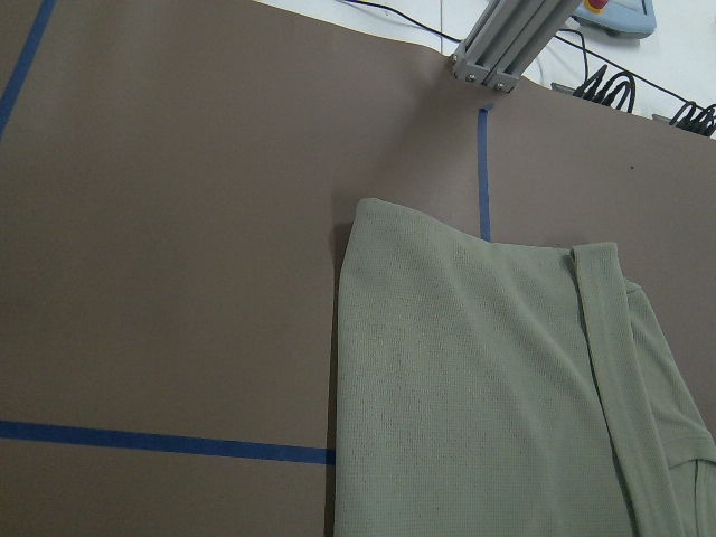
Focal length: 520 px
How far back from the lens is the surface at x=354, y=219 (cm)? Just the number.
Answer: 43.8
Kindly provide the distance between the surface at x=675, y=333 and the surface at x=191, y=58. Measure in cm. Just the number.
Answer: 51.4
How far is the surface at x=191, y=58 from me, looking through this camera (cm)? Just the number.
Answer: 44.5
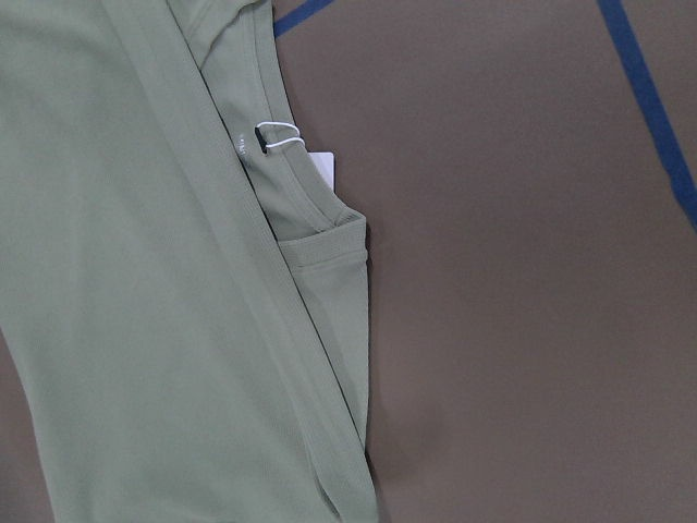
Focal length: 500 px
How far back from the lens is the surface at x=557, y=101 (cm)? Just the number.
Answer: 27.1
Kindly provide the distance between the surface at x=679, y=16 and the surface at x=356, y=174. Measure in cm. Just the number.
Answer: 18.5
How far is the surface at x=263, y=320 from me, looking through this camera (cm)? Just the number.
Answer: 34.3
